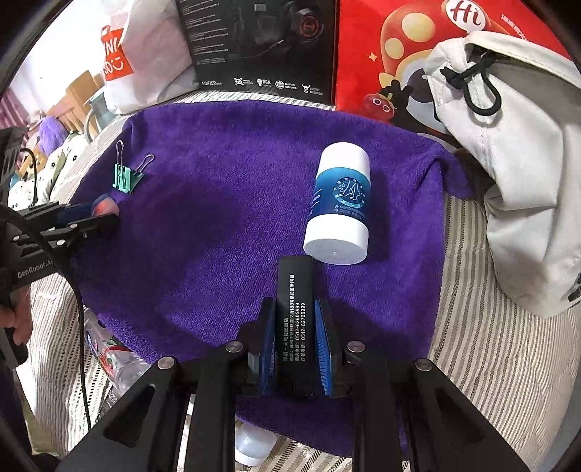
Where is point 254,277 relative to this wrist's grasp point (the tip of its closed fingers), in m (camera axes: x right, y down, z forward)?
(-0.026, -0.017, 0.008)

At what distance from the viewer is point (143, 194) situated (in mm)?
175

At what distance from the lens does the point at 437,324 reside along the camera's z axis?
0.12 meters

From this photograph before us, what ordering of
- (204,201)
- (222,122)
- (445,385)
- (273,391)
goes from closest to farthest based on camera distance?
1. (445,385)
2. (273,391)
3. (204,201)
4. (222,122)

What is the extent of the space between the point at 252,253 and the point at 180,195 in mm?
89

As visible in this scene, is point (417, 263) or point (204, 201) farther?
point (204, 201)

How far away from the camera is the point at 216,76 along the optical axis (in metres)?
0.23

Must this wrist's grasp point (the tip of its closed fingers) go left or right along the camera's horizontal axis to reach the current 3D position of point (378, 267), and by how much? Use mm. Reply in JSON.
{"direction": "right", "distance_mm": 51}

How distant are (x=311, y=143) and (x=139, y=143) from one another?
0.676 ft

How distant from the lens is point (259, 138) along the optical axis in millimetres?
186

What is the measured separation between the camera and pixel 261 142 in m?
0.18

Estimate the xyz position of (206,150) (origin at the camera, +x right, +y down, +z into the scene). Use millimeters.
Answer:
(-86, -93, 190)

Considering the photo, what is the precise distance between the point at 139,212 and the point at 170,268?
7.4 centimetres

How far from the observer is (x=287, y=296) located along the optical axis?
12.1 centimetres

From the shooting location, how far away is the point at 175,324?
12.6 cm

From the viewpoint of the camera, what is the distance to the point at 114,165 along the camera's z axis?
0.600 ft

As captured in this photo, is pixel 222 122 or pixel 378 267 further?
pixel 222 122

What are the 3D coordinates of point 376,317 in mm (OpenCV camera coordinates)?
(48, 42, 122)

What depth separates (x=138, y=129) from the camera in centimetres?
19.6

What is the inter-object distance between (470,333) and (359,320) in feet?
0.30

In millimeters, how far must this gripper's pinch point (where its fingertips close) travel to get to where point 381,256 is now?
63

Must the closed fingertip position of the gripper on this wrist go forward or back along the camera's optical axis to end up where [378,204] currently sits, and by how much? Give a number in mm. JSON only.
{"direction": "forward", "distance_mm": 24}

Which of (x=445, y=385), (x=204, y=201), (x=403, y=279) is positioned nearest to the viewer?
(x=445, y=385)

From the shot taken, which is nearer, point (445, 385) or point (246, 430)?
point (445, 385)

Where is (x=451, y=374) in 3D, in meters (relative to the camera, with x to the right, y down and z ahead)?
(0.106, 0.087, 0.105)

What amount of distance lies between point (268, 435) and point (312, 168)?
7.60 inches

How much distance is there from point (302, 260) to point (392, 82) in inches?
6.96
